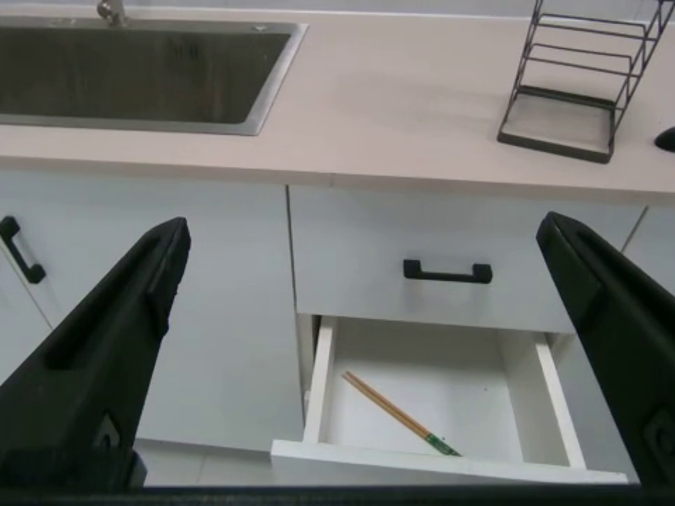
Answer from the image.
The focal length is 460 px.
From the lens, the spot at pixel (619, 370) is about 0.095 m away.
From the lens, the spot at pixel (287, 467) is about 0.502 m away.
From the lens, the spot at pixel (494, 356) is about 0.777 m away.
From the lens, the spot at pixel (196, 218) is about 0.529 m away.
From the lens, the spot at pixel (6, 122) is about 0.539 m away.
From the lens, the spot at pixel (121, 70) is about 0.871 m away.
